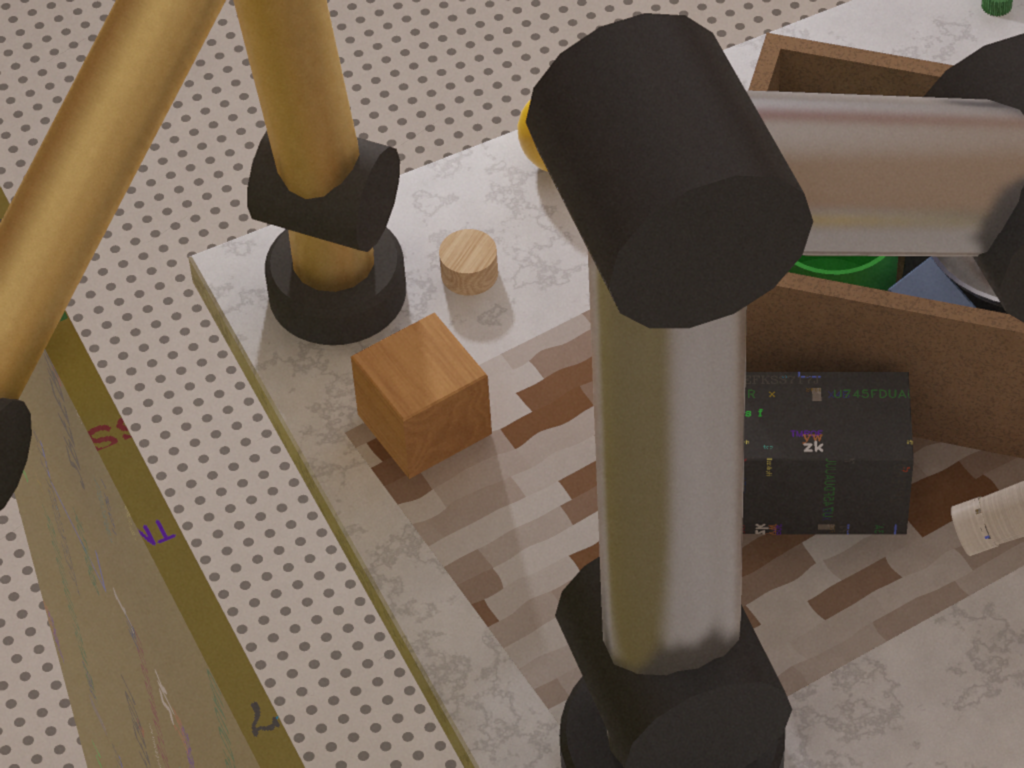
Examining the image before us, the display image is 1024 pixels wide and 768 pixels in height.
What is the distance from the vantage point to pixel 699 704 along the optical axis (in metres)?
1.77

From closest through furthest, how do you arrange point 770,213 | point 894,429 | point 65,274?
point 770,213 → point 65,274 → point 894,429

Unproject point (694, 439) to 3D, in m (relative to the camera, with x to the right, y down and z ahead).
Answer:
(0.088, 0.027, 1.615)

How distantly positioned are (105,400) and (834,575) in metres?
0.47

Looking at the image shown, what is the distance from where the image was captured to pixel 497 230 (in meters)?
2.17

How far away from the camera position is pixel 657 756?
1800 millimetres

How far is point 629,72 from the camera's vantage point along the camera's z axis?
1.49m

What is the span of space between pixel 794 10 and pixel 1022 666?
1.30 metres

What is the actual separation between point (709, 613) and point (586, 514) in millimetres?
294

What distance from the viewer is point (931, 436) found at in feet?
6.72

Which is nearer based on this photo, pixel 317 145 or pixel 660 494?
pixel 660 494

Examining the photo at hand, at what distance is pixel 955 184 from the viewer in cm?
155.2

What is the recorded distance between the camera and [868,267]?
6.648 feet

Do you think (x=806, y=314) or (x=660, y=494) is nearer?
(x=660, y=494)

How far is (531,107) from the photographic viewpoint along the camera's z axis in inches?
60.07

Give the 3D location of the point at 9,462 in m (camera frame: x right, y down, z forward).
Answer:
(-0.271, 0.042, 1.803)

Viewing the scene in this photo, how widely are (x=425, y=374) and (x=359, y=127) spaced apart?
1.08 m

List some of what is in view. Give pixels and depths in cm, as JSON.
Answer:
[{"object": "block", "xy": [422, 395], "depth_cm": 201.2}]
